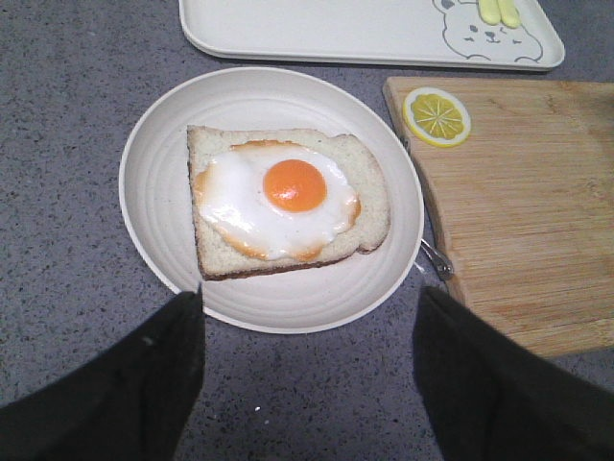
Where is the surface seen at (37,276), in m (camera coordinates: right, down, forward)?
(-0.151, 0.037, 0.266)

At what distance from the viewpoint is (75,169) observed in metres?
0.30

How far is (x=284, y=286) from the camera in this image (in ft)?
0.96

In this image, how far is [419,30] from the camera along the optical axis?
0.46 metres

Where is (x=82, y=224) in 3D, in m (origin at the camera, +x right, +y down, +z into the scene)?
(-0.136, 0.009, 0.286)

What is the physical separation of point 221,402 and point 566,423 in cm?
22.3

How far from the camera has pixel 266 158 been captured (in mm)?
312

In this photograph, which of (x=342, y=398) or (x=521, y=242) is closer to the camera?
(x=342, y=398)

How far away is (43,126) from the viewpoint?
0.31m

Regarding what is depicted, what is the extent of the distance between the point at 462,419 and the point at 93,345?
0.732ft

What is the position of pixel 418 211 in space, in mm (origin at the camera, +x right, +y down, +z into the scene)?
(77, 2, 325)

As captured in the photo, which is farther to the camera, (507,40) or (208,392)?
(507,40)

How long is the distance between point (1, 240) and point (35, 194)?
3.4cm

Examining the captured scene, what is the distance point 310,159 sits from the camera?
319 mm

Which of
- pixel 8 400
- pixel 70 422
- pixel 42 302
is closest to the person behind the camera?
pixel 70 422

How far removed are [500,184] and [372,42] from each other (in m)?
0.18

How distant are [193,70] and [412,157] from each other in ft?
0.60

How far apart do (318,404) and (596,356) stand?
0.20 metres

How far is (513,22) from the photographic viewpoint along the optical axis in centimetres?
49.8

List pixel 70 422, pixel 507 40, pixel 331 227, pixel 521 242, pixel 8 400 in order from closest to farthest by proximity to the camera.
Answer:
pixel 70 422 → pixel 8 400 → pixel 331 227 → pixel 521 242 → pixel 507 40

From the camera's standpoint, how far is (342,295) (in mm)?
295

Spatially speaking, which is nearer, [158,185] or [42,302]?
[42,302]

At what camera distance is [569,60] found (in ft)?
1.64
